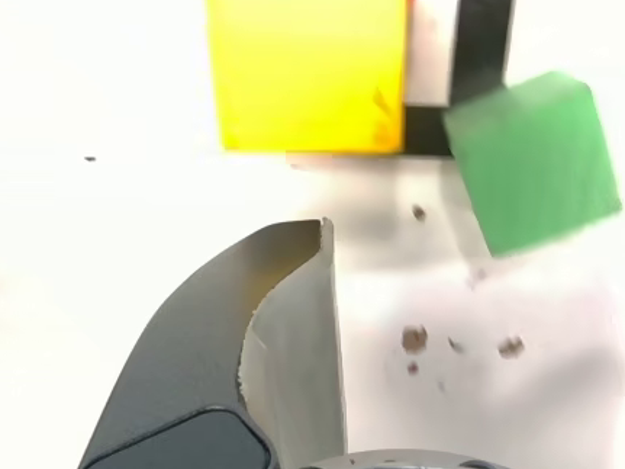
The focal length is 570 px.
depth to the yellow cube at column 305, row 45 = 12 centimetres
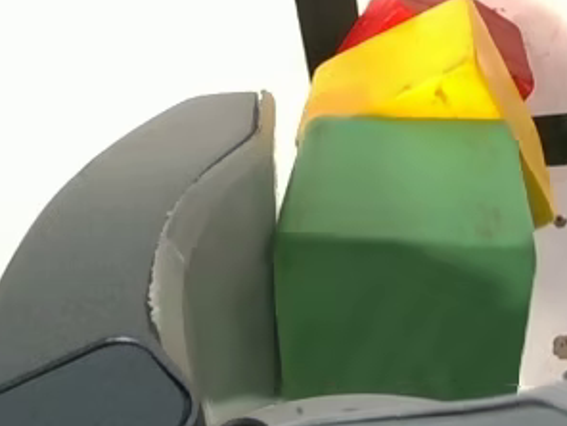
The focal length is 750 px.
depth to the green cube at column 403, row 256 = 11 centimetres
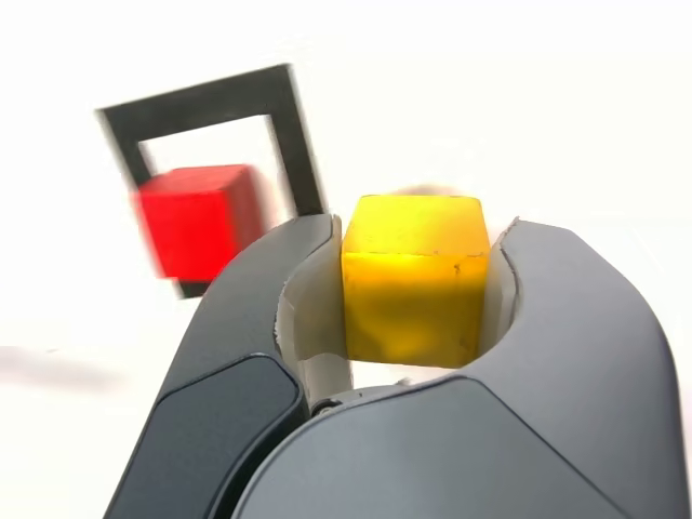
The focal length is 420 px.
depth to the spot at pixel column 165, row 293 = 24 centimetres
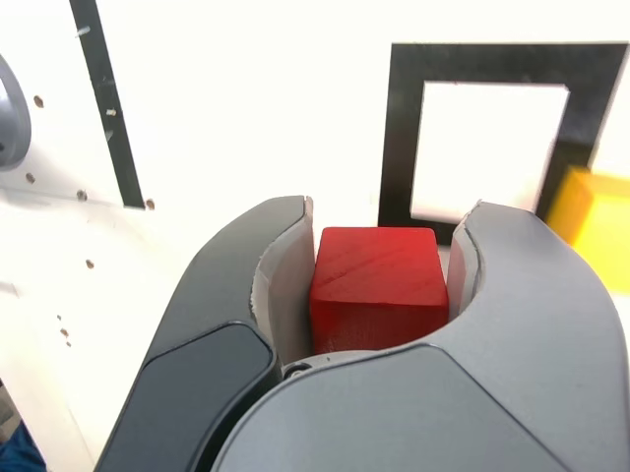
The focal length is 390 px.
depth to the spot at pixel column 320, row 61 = 20 centimetres
